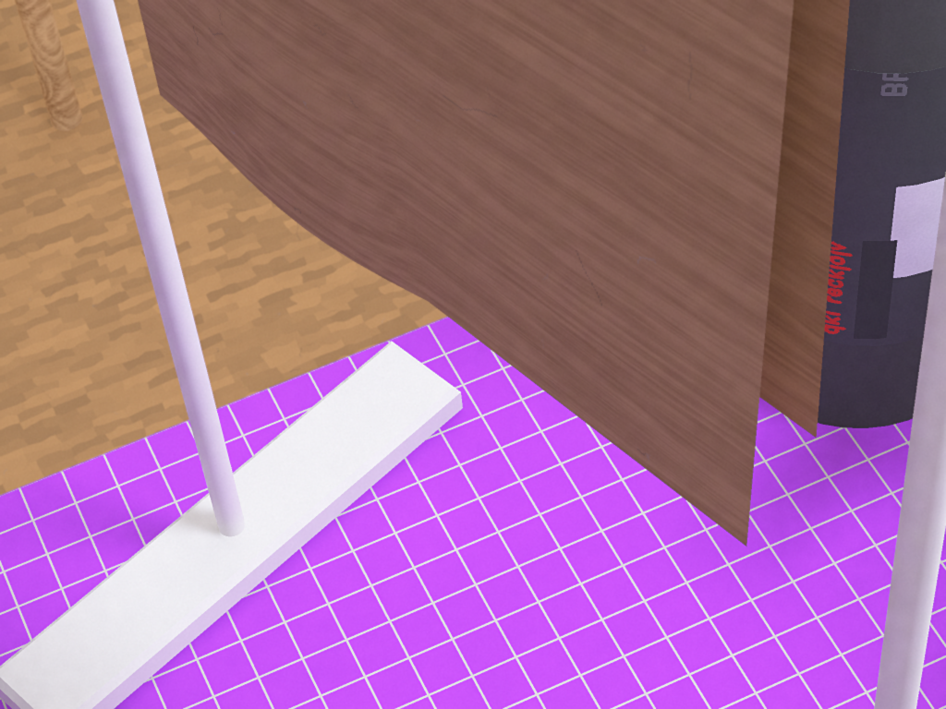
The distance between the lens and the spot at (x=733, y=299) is 386 mm.
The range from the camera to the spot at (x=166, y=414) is 1875 mm.
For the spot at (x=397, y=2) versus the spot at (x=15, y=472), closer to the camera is the spot at (x=397, y=2).
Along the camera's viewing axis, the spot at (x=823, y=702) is 653 mm out.
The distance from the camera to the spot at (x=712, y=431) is 416 mm.
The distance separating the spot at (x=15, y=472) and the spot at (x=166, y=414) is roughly 126 mm.
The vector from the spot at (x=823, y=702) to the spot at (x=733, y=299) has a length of 292 mm.
